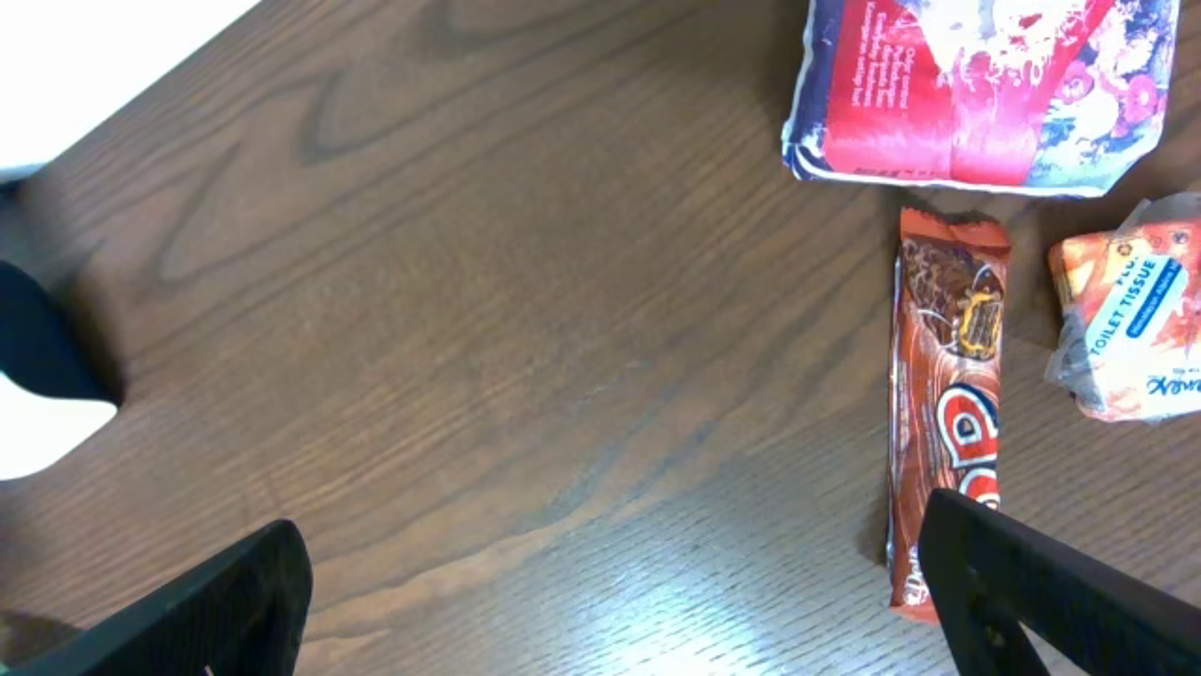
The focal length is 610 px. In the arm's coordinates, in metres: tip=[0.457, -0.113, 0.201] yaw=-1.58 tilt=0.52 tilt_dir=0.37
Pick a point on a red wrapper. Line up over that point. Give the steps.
Red wrapper: at (952, 260)
Where the gripper would land: (684, 427)
Error right in the image: about 0.117 m
Error up in the image: about 0.076 m
Image right, in the arm's axes = (cos(yaw), sin(yaw)) = (cos(-1.58), sin(-1.58)) = (-0.009, -1.000)
Image up, in the arm's axes = (-sin(yaw), cos(yaw)) = (1.000, -0.009)
Move = error right * image right + error up * image up = 0.117 * (-0.009, -1.000) + 0.076 * (1.000, -0.009) = (0.075, -0.118) m
New position = tip + move = (0.457, -0.113) + (0.075, -0.118) = (0.532, -0.231) m
Length of the move = sqrt(0.075^2 + (-0.118)^2) = 0.140 m
Lined up before the move (within 0.02 m)? 0.140 >= 0.02, so no
